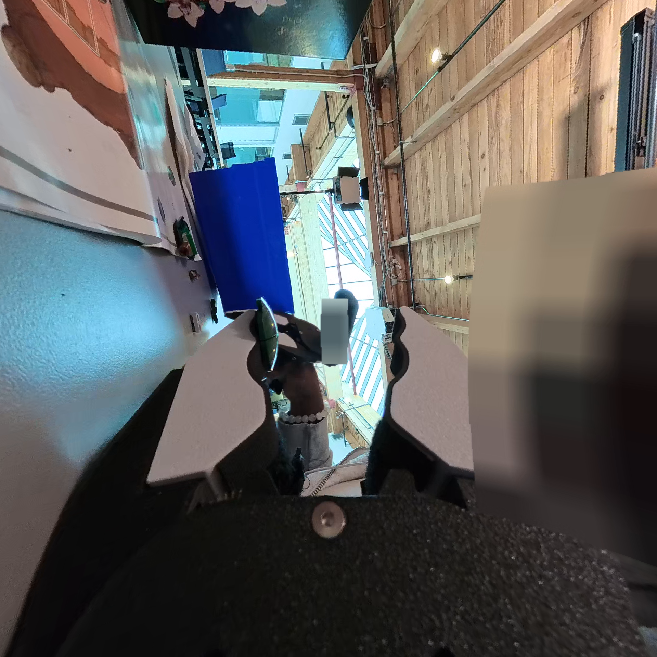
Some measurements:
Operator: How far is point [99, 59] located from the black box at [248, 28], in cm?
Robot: 22.3 cm
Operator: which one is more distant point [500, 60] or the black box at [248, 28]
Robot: point [500, 60]
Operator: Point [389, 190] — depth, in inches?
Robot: 172.8 in
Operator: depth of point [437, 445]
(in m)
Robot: 0.066 m
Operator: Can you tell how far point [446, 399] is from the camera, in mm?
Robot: 78 mm
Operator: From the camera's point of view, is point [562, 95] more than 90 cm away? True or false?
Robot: true
